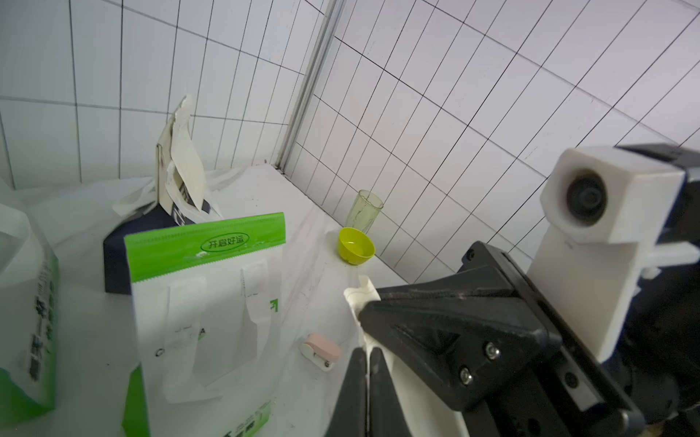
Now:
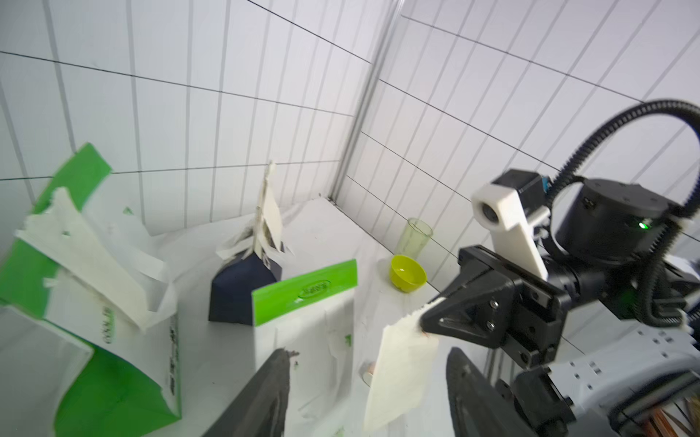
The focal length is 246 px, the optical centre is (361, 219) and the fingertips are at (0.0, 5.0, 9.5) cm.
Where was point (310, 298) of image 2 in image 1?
[219, 253]
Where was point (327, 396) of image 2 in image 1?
[245, 368]
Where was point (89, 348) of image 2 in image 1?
out of view
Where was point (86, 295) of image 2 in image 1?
out of view
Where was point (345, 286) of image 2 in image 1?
[269, 243]
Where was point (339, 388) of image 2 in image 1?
[262, 358]
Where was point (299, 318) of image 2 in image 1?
[203, 277]
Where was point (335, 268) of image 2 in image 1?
[255, 220]
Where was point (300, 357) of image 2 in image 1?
[207, 323]
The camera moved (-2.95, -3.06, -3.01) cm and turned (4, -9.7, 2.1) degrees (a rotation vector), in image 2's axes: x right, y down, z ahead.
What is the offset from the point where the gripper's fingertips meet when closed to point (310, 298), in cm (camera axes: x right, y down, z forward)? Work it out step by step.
In image 1: (219, 253)
Lens distortion: small
With the camera's turn undone = (219, 253) rotated by (-4, 9.7, -2.1) degrees = (270, 272)
Parallax in x = 270 - 310 = -40 px
Pixels from centre = 270 - 361 = -91 px
Depth = (focal length * move right - pixels from centre * move ahead) / parallax = (246 * (-2.95) - (-91) * (-3.01)) / (-40) = (-725.7 - 273.91) / (-40) = -999.61 / (-40) = 25.0 cm
Right of the camera ≈ -5.3 cm
Down from the camera ≈ 7.6 cm
Offset = (right, down, depth) - fingertips = (-5.3, 7.6, 25.0) - (0.0, 5.0, 9.5) = (-5.3, 2.6, 15.5) cm
If I closed now, would that point be between the fingertips? no
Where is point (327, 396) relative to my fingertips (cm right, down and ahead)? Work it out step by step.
In image 1: (245, 368)
Lens distortion: small
With the camera's turn undone = (245, 368) rotated by (-4, 9.7, -2.1) degrees = (294, 386)
Parallax in x = 294 - 327 = -33 px
Pixels from centre = 294 - 361 = -67 px
Depth = (focal length * move right - pixels from centre * move ahead) / parallax = (246 * (-2.95) - (-67) * (-3.01)) / (-33) = (-725.7 - 201.67) / (-33) = -927.37 / (-33) = 28.1 cm
Right of the camera ≈ -4.0 cm
Down from the camera ≈ 19.0 cm
Offset = (right, down, depth) - fingertips = (-4.0, 19.0, 28.1) - (0.0, 5.0, 9.5) = (-4.0, 14.0, 18.6) cm
If I closed now, would that point be between the fingertips? no
